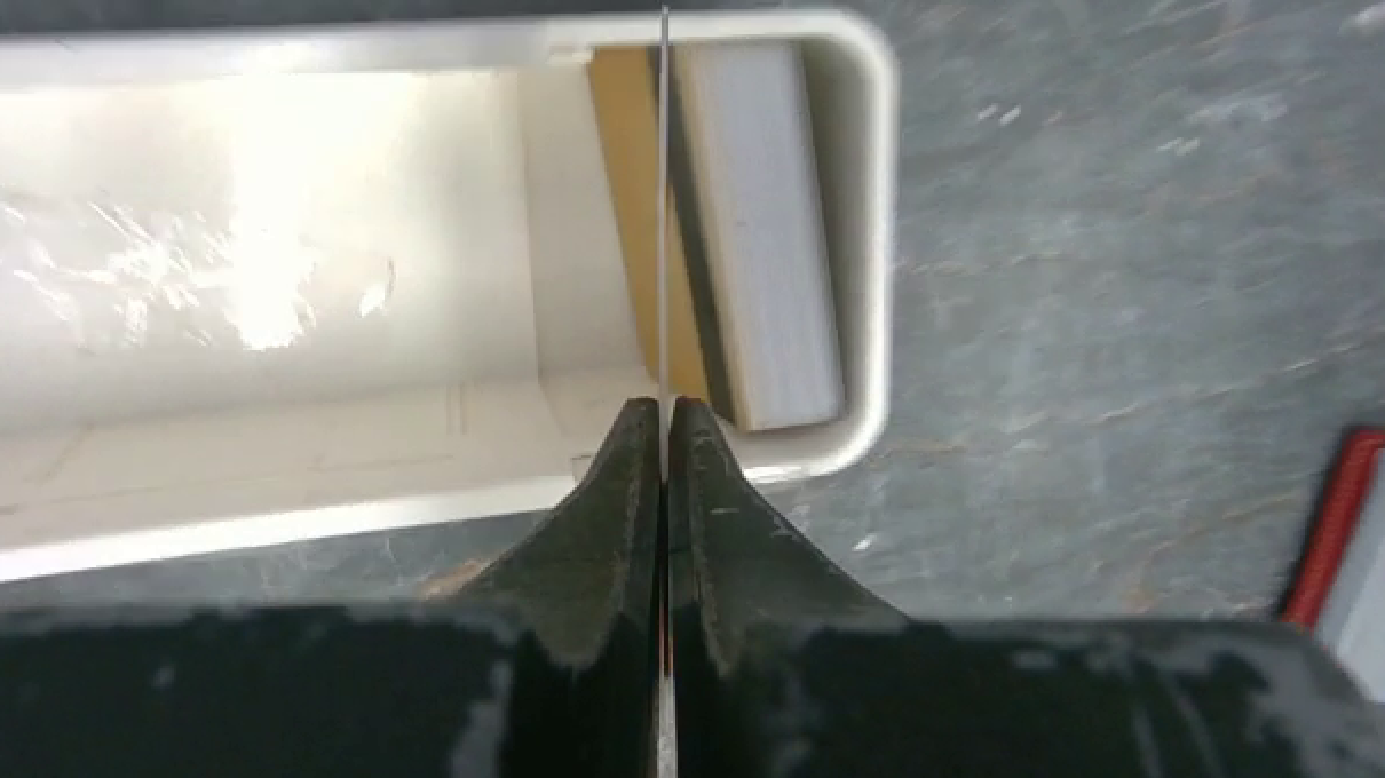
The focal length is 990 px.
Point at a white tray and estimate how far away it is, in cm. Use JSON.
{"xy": [161, 294], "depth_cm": 22.8}
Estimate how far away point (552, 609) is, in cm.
7.5
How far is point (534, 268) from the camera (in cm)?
24.9
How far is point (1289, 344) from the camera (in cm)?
31.8
